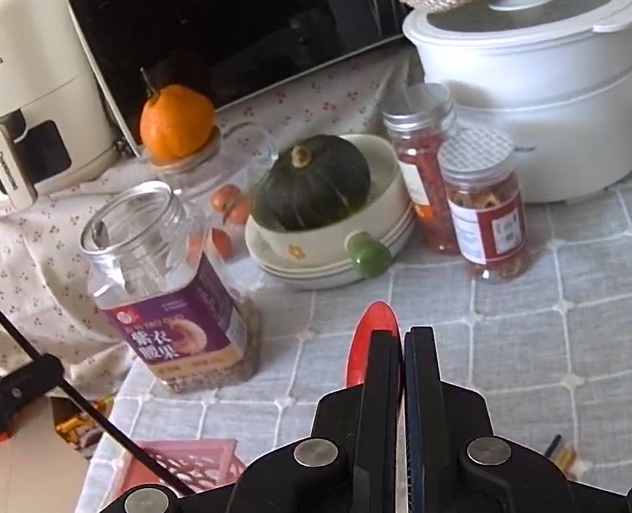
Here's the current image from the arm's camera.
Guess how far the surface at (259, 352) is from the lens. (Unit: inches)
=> 19.1 in
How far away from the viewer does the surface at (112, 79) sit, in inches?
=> 23.5 in
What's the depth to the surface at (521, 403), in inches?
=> 13.8 in
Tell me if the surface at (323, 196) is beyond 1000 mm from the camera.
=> nope
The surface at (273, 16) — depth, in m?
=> 0.605 m
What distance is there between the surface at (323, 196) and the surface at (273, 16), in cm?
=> 27.1 cm
